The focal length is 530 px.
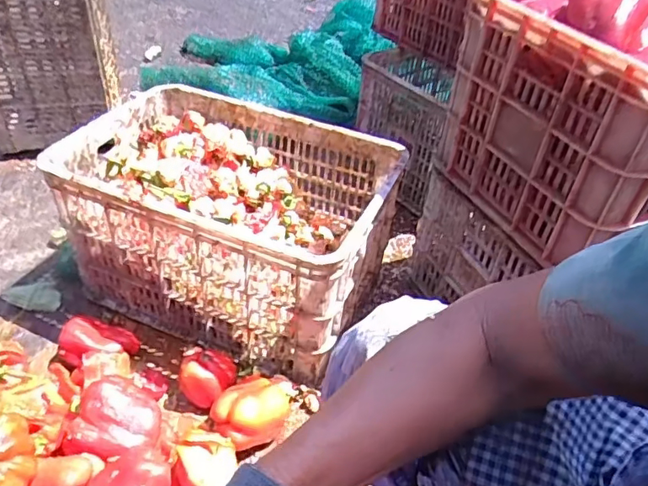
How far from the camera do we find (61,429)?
69.2cm

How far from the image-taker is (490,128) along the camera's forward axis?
2.541 feet

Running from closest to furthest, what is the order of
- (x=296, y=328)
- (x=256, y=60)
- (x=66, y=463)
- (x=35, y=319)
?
(x=66, y=463) < (x=296, y=328) < (x=35, y=319) < (x=256, y=60)

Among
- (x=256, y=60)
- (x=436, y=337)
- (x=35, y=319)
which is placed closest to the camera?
(x=436, y=337)

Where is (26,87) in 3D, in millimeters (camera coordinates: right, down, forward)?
(-713, -372, 1269)

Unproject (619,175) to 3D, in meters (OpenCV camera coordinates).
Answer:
(0.338, -0.077, 0.605)

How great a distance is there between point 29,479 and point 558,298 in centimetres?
58.1

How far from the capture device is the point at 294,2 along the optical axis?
226.2 centimetres

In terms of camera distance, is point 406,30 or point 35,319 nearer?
point 35,319

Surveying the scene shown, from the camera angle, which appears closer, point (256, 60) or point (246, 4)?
point (256, 60)

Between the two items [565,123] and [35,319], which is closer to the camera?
[565,123]

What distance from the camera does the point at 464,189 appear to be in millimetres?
861

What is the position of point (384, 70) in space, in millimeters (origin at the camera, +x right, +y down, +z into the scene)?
(150, -431, 1321)

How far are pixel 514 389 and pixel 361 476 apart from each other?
0.117m

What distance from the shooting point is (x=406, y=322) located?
425 mm

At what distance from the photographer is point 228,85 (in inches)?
57.41

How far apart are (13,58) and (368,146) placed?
0.883 metres

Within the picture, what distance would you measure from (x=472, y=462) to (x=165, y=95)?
0.912m

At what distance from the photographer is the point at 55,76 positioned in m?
1.282

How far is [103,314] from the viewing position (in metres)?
0.977

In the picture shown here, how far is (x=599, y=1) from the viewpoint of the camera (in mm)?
626

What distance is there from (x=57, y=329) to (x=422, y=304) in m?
0.748

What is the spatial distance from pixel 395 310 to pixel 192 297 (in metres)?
0.515
